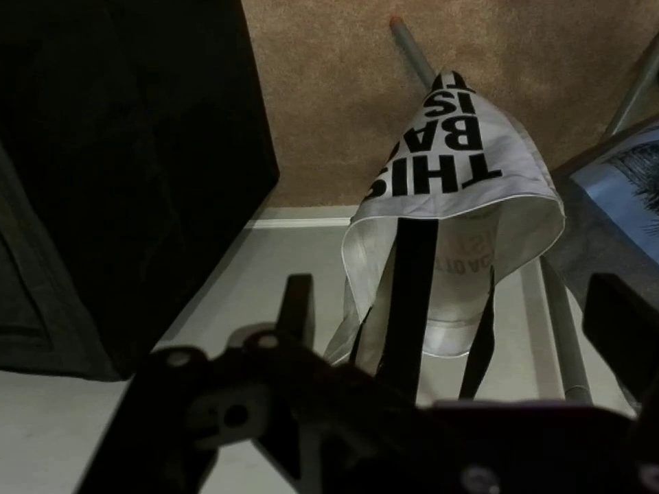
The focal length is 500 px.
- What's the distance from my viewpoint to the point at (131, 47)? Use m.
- 0.776 m
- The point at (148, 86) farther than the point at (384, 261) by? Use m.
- 0.417 m
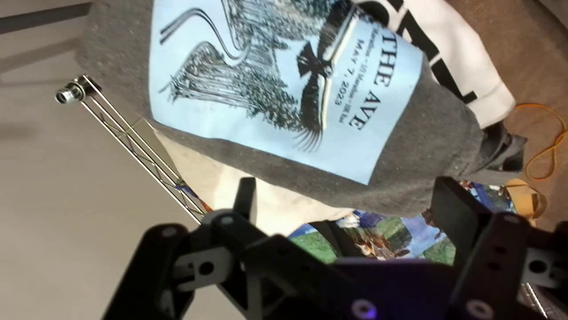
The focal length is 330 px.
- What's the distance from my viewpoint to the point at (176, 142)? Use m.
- 0.352 m
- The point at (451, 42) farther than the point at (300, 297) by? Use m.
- 0.222 m
